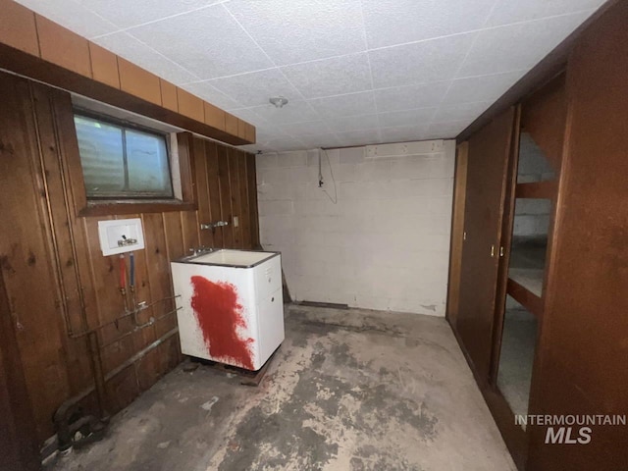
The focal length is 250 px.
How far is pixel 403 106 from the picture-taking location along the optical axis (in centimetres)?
188

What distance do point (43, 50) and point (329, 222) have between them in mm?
2811

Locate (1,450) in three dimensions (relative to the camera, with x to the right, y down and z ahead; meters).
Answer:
(-1.44, 1.00, 1.14)

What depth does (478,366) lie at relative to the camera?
2012 mm

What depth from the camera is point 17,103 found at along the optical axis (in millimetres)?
1260

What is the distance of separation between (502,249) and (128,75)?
2.50 metres

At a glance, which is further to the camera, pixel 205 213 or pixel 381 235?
pixel 381 235

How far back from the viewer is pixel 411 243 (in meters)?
3.16

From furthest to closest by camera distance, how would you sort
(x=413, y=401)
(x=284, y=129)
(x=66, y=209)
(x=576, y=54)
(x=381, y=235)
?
(x=381, y=235), (x=284, y=129), (x=413, y=401), (x=66, y=209), (x=576, y=54)

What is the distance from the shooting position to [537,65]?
4.18ft

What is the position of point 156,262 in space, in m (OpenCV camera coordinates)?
(-1.32, 0.23, 2.06)

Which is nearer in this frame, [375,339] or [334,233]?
[375,339]

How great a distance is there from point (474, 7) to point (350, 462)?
2.21 m

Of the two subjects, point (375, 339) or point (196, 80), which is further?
point (375, 339)

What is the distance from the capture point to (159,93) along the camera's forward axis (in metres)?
1.48

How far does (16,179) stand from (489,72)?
8.49 feet

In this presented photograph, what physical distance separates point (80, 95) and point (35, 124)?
11.3 inches

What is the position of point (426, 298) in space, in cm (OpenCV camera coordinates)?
(146, 82, 320)

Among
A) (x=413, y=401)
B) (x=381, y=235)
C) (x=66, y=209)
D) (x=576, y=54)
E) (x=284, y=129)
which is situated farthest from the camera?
(x=381, y=235)

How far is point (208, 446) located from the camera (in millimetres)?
1499

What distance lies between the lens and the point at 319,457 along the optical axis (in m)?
1.42

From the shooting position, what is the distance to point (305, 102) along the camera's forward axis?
1.78m

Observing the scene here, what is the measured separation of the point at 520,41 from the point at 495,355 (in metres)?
1.89
